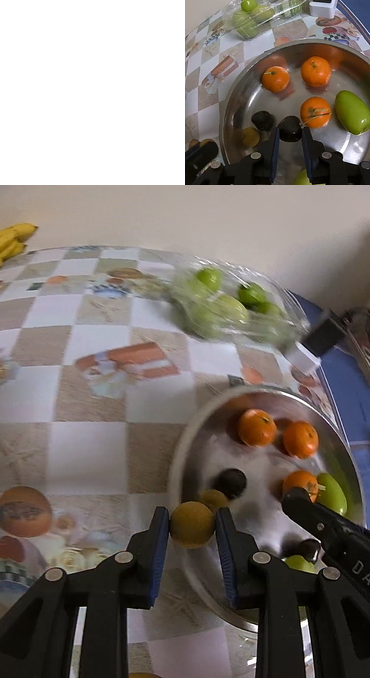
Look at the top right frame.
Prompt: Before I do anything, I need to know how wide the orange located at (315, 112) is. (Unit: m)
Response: The width across the orange located at (315, 112) works out to 0.036 m.

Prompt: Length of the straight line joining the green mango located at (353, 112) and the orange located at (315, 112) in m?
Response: The real-world distance between the green mango located at (353, 112) and the orange located at (315, 112) is approximately 0.042 m.

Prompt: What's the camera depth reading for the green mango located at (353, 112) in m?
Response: The camera is separated from the green mango located at (353, 112) by 0.127 m.

